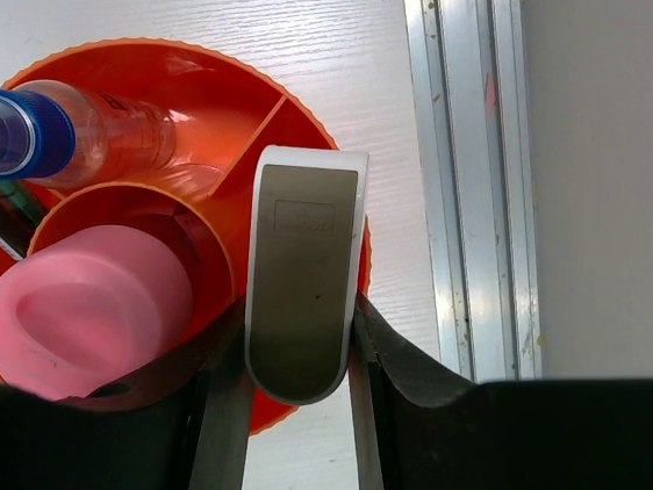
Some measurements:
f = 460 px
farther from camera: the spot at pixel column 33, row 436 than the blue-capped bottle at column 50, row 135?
No

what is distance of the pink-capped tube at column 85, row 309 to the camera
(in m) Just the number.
0.098

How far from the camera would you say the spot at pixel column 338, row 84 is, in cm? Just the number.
23.9

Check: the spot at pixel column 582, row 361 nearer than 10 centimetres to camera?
No

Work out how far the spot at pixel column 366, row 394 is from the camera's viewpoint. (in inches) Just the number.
3.9

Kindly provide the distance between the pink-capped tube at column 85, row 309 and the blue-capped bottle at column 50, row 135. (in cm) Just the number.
4.8

